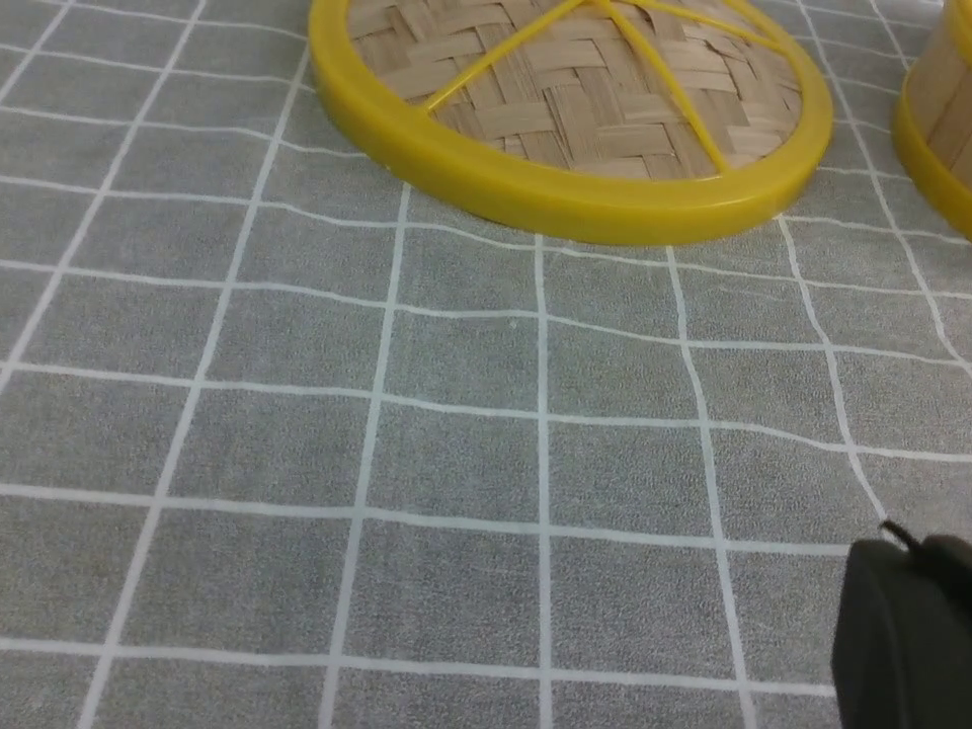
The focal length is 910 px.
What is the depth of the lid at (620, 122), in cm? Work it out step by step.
True span ≈ 20.7 cm
Endpoints: (335, 122), (832, 122)
Span in the image = 832 - 335 = 497 px
Distance = focal length · true span / span in the image = 910 · 20.7 / 497 = 37.9 cm
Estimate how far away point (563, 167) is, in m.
0.33
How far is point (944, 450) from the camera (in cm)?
28.9
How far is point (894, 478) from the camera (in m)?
0.28
